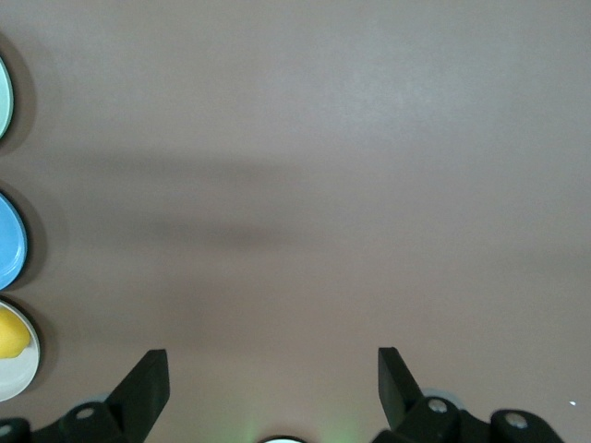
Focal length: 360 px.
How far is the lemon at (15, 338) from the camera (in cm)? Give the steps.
Actual size ≈ 6.5 cm
Edges: (15, 315), (15, 356)
Size in the image = 356 − 315 = 41 px
Distance from the camera = focal length × actual size ÷ size in the image = 360 × 6.5 ÷ 41 = 57.1 cm
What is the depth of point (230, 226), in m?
0.546
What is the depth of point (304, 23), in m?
0.466
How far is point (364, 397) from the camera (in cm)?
61.6
